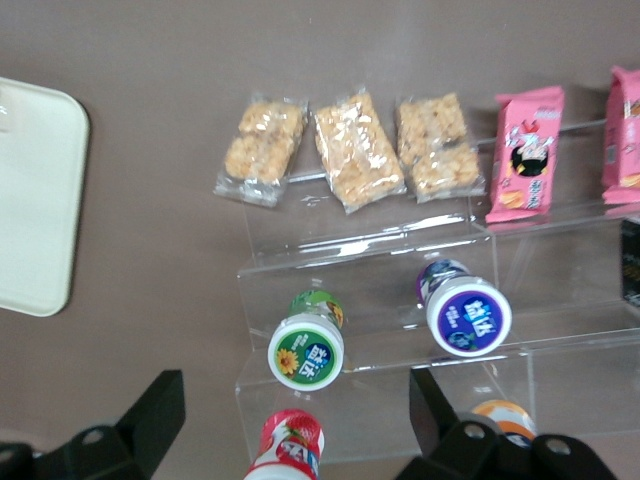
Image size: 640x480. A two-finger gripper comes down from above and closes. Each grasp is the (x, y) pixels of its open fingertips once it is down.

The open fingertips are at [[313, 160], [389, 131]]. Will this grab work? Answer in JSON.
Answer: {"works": true}

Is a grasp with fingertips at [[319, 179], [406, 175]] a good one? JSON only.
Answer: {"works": false, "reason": "blocked"}

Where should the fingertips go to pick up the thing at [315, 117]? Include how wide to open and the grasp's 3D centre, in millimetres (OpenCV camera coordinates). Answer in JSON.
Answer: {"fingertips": [[322, 181], [383, 119]], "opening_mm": 90, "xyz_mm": [29, -94, 404]}

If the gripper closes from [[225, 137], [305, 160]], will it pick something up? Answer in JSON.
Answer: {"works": true}

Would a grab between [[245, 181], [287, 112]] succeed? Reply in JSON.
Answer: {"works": false, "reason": "too_narrow"}

